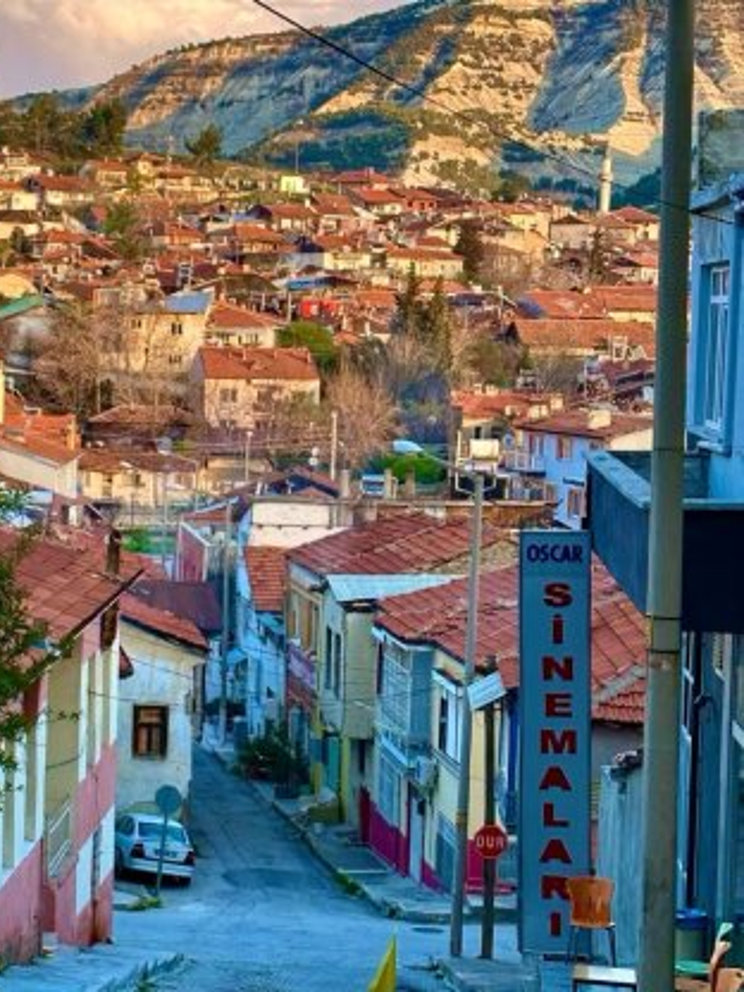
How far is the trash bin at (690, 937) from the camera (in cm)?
1357.8
